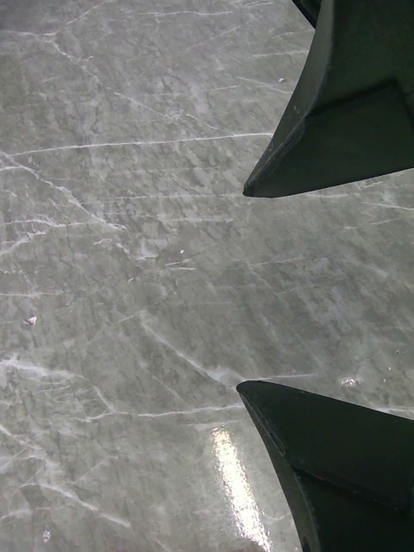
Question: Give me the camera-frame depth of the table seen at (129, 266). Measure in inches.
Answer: 13.1 inches

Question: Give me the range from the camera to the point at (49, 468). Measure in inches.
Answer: 10.8 inches

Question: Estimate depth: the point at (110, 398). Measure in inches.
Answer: 11.4 inches

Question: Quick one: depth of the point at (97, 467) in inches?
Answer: 10.7 inches

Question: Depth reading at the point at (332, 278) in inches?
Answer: 12.0 inches

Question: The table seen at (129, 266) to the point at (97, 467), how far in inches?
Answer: 6.9 inches

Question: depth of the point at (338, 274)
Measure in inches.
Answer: 12.0 inches

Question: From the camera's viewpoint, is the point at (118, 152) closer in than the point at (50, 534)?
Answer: No

